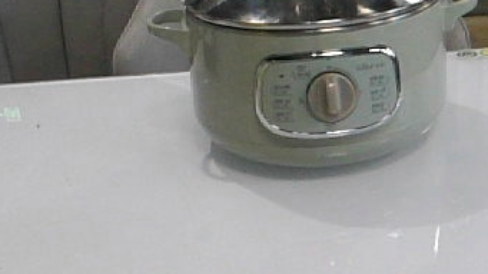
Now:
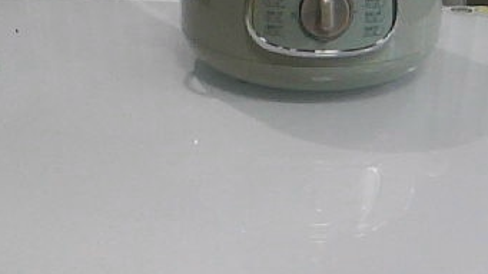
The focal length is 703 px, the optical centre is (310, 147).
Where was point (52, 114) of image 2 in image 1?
[79, 217]
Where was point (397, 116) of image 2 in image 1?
[412, 185]
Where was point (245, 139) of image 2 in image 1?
[266, 227]
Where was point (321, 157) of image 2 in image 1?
[341, 240]
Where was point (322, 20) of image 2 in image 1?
[329, 104]
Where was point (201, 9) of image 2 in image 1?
[211, 98]
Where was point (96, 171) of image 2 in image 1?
out of view
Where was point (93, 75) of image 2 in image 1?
[115, 168]
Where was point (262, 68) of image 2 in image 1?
[276, 151]
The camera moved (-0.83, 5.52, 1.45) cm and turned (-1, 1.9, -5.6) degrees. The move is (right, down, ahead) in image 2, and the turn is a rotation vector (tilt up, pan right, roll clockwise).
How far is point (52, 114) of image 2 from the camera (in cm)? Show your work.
Match in image 1: (79, 217)
Lens distortion: small
With the camera's turn undone = (79, 217) rotated by (1, -1.9, 5.6) degrees = (48, 181)
Disparity in y = 181 − 114 = 67 px
Pixels from centre = 181 − 147 = 34 px
Depth = (focal length × move down − pixels from centre × move ahead) / disparity = (703 × 5.52 − 34 × 1.45) / 67 = (3880.56 − 49.3) / 67 = 3831.26 / 67 = 57.2 cm
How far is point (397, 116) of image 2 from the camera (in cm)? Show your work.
Match in image 1: (412, 185)
Lens distortion: small
With the camera's turn undone = (412, 185) rotated by (1, -1.9, 5.6) degrees = (385, 181)
Disparity in y = 181 − 116 = 65 px
Pixels from centre = 181 − 147 = 34 px
Depth = (focal length × move down − pixels from centre × move ahead) / disparity = (703 × 5.52 − 34 × 1.45) / 65 = (3880.56 − 49.3) / 65 = 3831.26 / 65 = 58.9 cm
